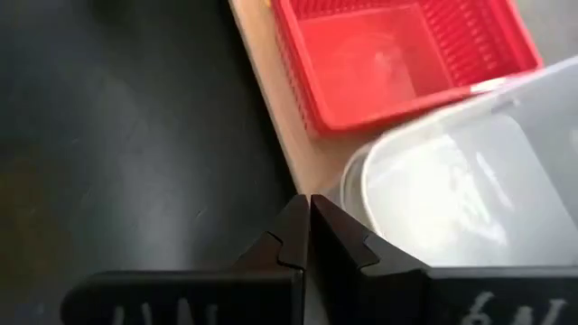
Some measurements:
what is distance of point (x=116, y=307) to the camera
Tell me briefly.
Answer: 35 mm or so.
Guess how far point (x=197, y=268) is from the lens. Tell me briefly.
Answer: About 224 mm.
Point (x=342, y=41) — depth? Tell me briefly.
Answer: Roughly 251 mm.
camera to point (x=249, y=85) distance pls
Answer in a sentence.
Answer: It's 267 mm away.
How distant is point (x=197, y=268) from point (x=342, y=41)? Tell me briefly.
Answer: 218 mm or so.
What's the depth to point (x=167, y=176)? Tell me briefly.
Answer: Maybe 236 mm.
